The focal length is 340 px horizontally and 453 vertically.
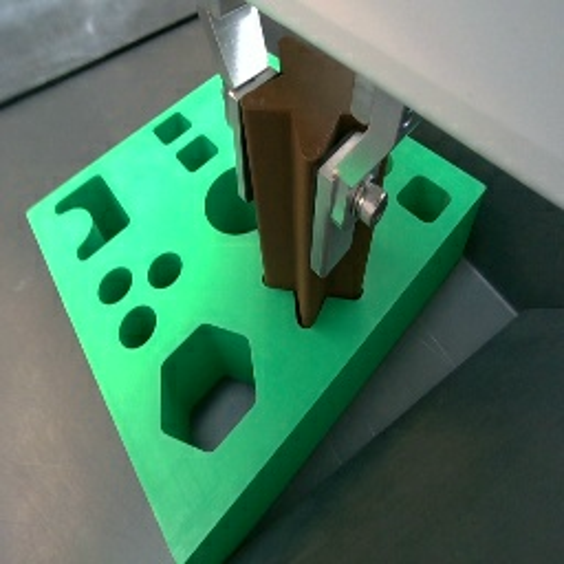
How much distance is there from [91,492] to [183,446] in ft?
0.293

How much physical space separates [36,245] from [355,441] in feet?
1.001

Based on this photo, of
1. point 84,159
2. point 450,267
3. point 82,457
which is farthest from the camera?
point 84,159

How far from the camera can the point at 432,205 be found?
0.230m

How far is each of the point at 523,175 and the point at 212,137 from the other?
0.231 meters

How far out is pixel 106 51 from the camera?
0.466 meters

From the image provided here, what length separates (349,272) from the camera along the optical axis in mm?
171

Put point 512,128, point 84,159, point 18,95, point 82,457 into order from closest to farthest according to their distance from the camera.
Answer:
1. point 512,128
2. point 82,457
3. point 84,159
4. point 18,95

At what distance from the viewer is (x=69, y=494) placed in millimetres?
208

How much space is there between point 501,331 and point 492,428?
0.081 metres

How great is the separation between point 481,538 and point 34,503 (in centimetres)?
23.8

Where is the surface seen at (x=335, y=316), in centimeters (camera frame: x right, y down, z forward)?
(3.2, 1.4, 18.5)

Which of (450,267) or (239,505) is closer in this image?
(239,505)

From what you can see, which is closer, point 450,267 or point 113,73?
point 450,267

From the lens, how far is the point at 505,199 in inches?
8.56

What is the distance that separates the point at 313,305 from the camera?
0.564 ft

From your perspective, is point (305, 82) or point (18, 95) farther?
point (18, 95)

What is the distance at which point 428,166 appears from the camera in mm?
229

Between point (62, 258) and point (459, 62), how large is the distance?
0.237m

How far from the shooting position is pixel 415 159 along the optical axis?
23.2 cm

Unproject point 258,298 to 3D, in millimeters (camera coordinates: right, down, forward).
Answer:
(-10, 7, 197)

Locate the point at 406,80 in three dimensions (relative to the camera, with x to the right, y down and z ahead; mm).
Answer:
(28, -32, 73)

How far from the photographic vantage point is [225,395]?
22.4cm
